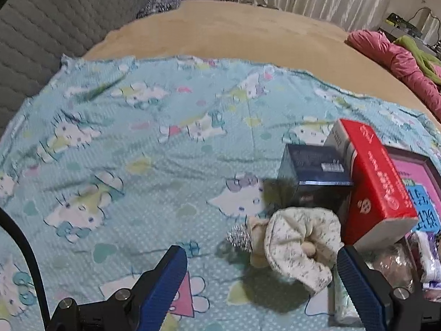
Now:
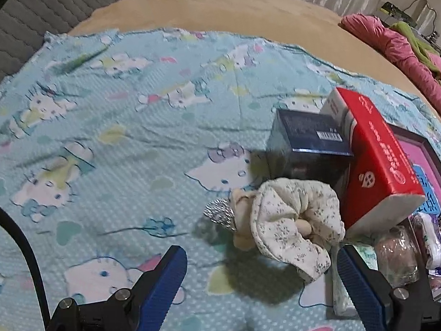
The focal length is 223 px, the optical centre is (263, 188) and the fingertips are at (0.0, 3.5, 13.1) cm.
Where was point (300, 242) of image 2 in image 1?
[304, 262]
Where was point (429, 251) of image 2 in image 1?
[423, 266]
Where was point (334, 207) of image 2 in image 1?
[335, 231]
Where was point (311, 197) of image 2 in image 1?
[315, 223]
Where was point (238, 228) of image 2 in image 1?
[253, 250]
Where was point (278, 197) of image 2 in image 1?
[287, 224]
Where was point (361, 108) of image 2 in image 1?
[361, 139]
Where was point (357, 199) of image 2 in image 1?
[356, 223]
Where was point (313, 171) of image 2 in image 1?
[318, 199]
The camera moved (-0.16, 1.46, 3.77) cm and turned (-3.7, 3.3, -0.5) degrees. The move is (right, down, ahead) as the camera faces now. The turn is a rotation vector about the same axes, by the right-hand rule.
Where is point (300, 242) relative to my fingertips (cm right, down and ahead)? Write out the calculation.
Same point in image 1: (304, 262)
Lens distortion: too large to triangulate
Depth ≈ 16.6 cm
Right of the camera ≈ 2.8 cm
Down from the camera ≈ 4.2 cm
From the fingertips = (right, down, depth) - fingertips = (2.8, 4.2, 16.6) - (0.0, 3.5, 13.1) = (2.8, 0.7, 3.5) cm
Between the fingers? no
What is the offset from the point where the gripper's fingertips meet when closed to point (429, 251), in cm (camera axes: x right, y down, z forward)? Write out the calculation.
Same point in image 1: (423, 266)
Lens distortion: large, but it mostly cancels out here
Without the rotation = (423, 266) rotated by (3.7, -3.3, 0.5) degrees = (401, 249)
Parallax in x = 401 - 429 = -28 px
Pixels from centre = 401 - 263 = 138 px
Depth = (focal length · move right - pixels from centre · move ahead) / parallax = (223 · (-0.16) - 138 · 3.77) / (-28) = (-35.68 - 520.26) / (-28) = -555.94 / (-28) = 19.9 cm
Right of the camera ≈ 19.3 cm
Down from the camera ≈ 7.3 cm
From the fingertips = (right, down, depth) - fingertips = (19.3, 7.3, 19.9) - (0.0, 3.5, 13.1) = (19.3, 3.8, 6.8) cm
Between the fingers? no
